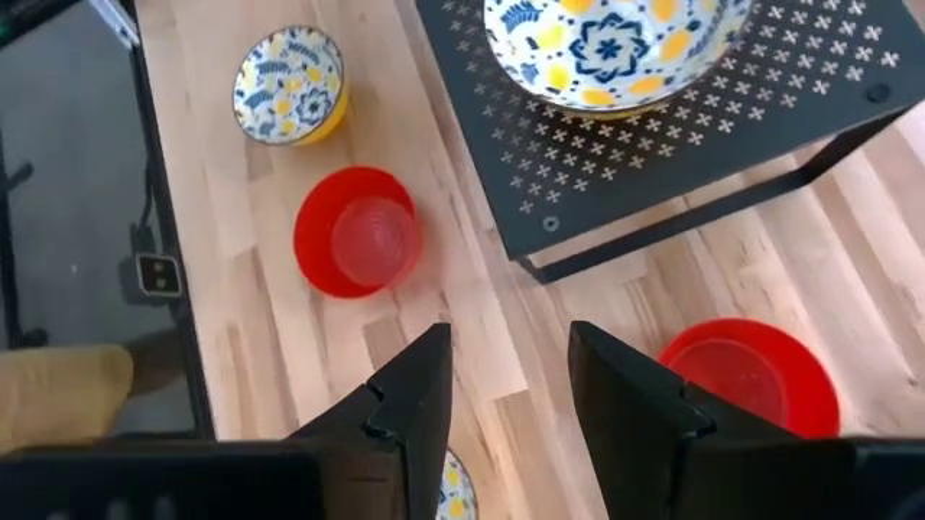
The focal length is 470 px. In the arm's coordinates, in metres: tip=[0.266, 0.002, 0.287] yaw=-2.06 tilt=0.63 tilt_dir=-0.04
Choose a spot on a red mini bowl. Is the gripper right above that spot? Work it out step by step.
Red mini bowl: pixel (737, 356)
Where the gripper would land: (592, 352)
Offset right in the image ≈ 0.110 m
Offset up in the image ≈ -0.004 m
Image right, in the arm's axes = (cos(yaw), sin(yaw)) = (cos(-2.06), sin(-2.06)) = (-0.470, -0.883)
Image up, in the arm's axes = (-sin(yaw), cos(yaw)) = (0.883, -0.470)
Move = offset right × image right + offset up × image up = 0.110 × (-0.470, -0.883) + (-0.004) × (0.883, -0.470) = (-0.055, -0.095) m
Target = tip + move = (0.266, 0.002) + (-0.055, -0.095) = (0.211, -0.093) m
Length of the move = √((-0.055)² + (-0.095)²) = 0.110 m
Lined up (within 0.02 m)? 0.110 ≥ 0.02, so no
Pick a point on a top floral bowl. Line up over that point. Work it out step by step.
Top floral bowl: pixel (601, 57)
Where the gripper would land: (592, 352)
Offset right in the image ≈ 0.023 m
Offset up in the image ≈ 0.159 m
Image right, in the arm's axes = (cos(yaw), sin(yaw)) = (cos(-2.06), sin(-2.06)) = (-0.470, -0.883)
Image up, in the arm's axes = (-sin(yaw), cos(yaw)) = (0.883, -0.470)
Move = offset right × image right + offset up × image up = 0.023 × (-0.470, -0.883) + 0.159 × (0.883, -0.470) = (0.130, -0.095) m
Target = tip + move = (0.266, 0.002) + (0.130, -0.095) = (0.396, -0.093) m
Length of the move = √(0.130² + (-0.095)²) = 0.161 m
Lined up already (within 0.02 m)? 0.161 ≥ 0.02, so no
